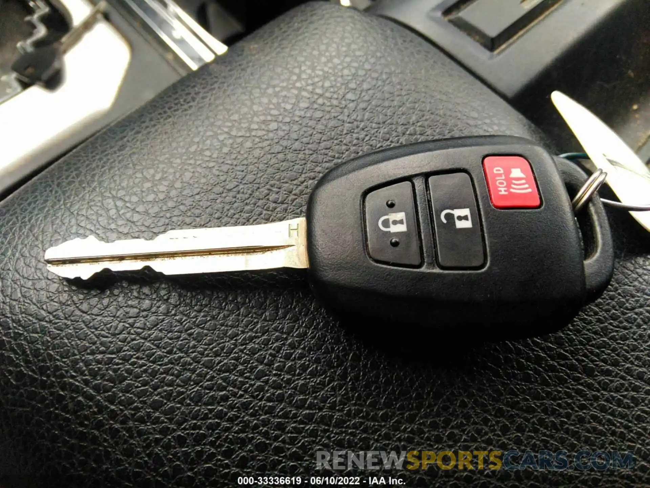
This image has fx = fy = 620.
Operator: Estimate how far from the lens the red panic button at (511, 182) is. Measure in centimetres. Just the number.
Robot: 9.9
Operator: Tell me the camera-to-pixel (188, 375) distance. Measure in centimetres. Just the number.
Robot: 10.5
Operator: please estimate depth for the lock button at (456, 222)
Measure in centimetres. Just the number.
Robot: 9.8
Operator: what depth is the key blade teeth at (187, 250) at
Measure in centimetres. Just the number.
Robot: 10.7
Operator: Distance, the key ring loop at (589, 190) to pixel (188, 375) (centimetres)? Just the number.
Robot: 7.4
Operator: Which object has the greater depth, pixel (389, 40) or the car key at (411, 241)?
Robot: pixel (389, 40)
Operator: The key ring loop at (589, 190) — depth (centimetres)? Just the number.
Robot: 10.0
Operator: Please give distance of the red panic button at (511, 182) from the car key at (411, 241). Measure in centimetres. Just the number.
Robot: 1.9
